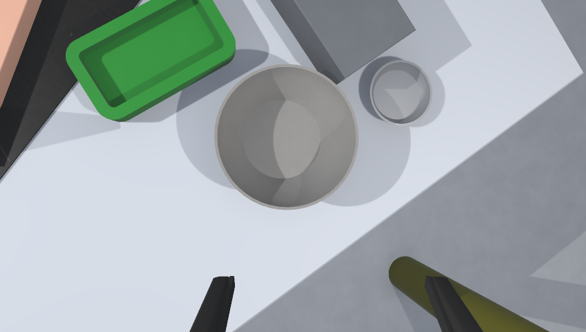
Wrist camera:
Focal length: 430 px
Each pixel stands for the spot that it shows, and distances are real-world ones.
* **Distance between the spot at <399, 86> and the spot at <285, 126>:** 10 cm
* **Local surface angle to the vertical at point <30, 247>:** 90°
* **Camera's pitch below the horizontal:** 81°
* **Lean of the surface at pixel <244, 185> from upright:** 25°
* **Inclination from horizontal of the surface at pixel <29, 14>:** 90°
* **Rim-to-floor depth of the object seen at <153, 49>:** 1 cm
